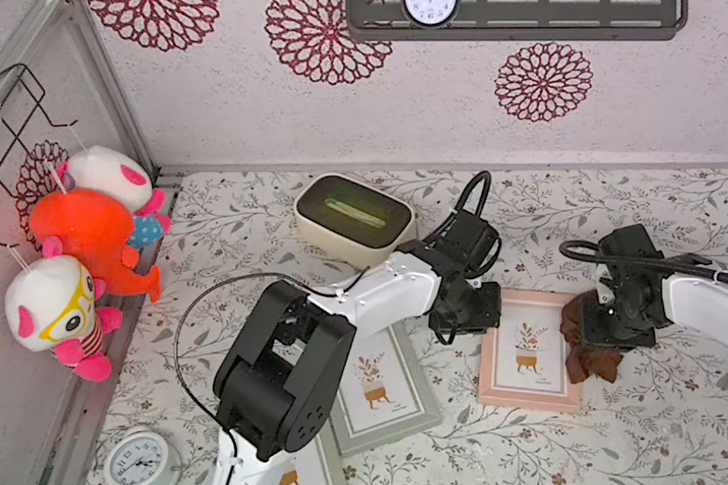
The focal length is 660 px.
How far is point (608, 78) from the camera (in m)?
1.14
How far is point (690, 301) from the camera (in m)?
0.67
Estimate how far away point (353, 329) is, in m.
0.57
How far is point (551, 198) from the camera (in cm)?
120.6
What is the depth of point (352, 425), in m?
0.91
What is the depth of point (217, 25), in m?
1.05
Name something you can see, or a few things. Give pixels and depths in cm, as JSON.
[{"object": "cream tissue box", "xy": [338, 220], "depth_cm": 107.9}, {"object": "white alarm clock", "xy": [143, 466], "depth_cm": 84.8}, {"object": "white pink plush toy", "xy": [109, 171], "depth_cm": 95.8}]
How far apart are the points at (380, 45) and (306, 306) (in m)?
0.61
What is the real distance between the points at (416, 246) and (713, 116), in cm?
72.5
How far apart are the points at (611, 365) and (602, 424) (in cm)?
8.5
